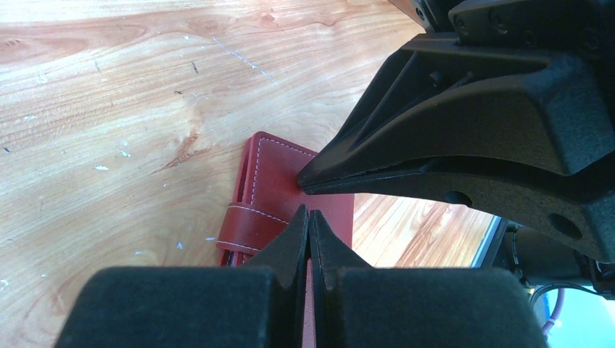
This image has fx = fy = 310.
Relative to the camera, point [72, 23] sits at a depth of 13.3 centimetres.
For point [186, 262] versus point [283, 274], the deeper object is point [186, 262].
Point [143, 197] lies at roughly 13.5 centimetres from the camera.
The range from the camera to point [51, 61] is 12.6 centimetres.
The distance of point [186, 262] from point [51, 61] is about 10.0 centimetres.
